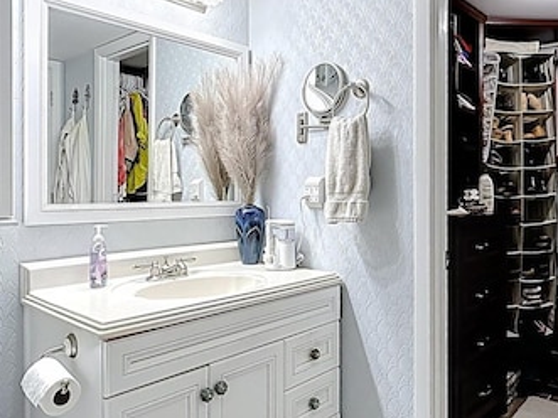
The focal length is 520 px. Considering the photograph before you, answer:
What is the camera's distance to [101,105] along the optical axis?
194 cm

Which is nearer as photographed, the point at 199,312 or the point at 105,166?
the point at 199,312

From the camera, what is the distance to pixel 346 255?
205cm

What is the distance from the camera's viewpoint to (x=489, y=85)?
3055mm

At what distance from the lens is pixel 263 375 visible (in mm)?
1710

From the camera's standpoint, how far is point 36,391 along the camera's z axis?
1313mm

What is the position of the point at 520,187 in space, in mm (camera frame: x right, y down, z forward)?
(1513, -127, 3162)

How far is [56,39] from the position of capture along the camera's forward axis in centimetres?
183

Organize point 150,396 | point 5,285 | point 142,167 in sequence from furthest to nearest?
1. point 142,167
2. point 5,285
3. point 150,396

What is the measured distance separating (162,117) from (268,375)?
1.10 m

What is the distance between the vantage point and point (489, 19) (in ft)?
10.5

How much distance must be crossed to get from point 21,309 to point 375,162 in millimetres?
1326

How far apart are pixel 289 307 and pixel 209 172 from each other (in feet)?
2.53

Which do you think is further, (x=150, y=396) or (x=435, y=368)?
(x=435, y=368)

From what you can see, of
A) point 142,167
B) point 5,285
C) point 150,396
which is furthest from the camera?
point 142,167

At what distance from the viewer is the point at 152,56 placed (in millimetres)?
2094

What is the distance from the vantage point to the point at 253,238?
2255 millimetres

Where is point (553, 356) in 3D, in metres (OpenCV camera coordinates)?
(1.71, 0.92, 3.07)

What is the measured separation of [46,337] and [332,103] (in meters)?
1.31

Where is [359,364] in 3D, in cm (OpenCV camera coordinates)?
(32, 62, 199)

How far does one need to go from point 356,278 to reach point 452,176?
793 mm

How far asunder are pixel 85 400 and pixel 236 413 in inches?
18.5

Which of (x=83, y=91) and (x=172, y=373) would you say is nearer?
(x=172, y=373)
